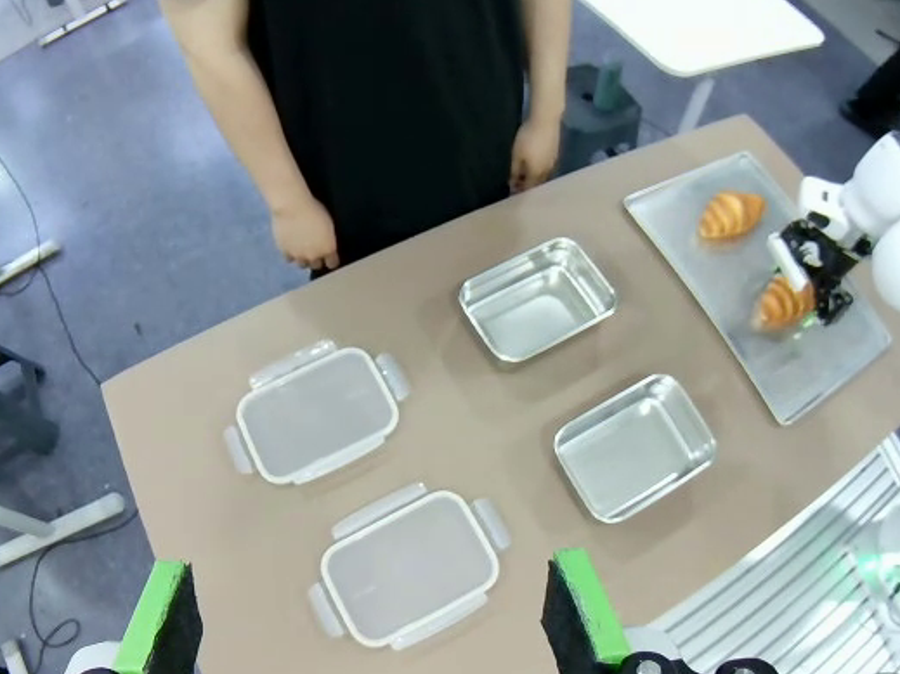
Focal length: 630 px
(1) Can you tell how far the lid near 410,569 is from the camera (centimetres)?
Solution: roughly 70.9 cm
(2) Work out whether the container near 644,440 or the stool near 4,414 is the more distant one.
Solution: the stool
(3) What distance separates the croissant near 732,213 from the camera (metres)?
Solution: roughly 0.807 m
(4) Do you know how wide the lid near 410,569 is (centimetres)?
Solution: roughly 19.0 cm
